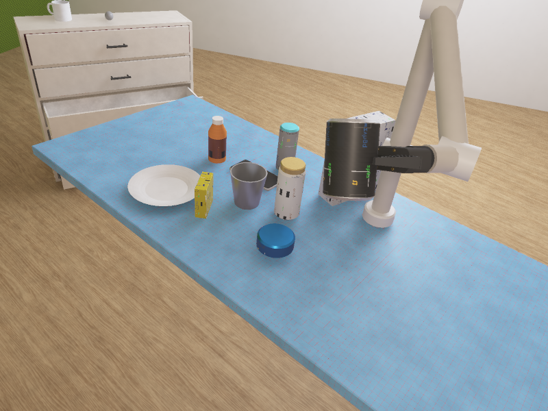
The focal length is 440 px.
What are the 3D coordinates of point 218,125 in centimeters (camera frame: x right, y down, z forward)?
(-15.0, -21.9, 119.0)

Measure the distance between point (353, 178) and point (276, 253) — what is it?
1.303 ft

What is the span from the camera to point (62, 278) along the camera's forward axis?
1949mm

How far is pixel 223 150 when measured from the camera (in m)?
1.23

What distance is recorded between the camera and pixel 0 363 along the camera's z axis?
160.0 cm

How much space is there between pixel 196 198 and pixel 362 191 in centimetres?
51.4

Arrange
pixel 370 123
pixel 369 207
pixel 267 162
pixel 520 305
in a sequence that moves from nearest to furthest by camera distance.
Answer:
1. pixel 370 123
2. pixel 520 305
3. pixel 369 207
4. pixel 267 162

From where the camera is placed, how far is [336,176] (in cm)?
59.6

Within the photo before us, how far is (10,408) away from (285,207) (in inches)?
48.10

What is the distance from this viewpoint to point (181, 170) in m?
1.18

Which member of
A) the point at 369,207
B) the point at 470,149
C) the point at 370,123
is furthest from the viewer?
the point at 369,207

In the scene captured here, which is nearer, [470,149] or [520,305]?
[470,149]

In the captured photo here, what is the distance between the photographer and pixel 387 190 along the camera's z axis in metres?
1.03

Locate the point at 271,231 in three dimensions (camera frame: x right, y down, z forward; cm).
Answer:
(-0.5, 5.7, 97.7)

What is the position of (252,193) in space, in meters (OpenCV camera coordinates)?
(-0.052, -0.029, 1.051)

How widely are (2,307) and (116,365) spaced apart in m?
0.58

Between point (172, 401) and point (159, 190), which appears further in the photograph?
point (172, 401)

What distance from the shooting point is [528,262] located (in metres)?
1.03

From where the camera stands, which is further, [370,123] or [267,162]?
[267,162]

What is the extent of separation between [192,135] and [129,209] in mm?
403

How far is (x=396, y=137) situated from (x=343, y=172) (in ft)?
1.37

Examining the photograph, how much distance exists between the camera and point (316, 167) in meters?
1.28

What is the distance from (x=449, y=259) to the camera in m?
1.01
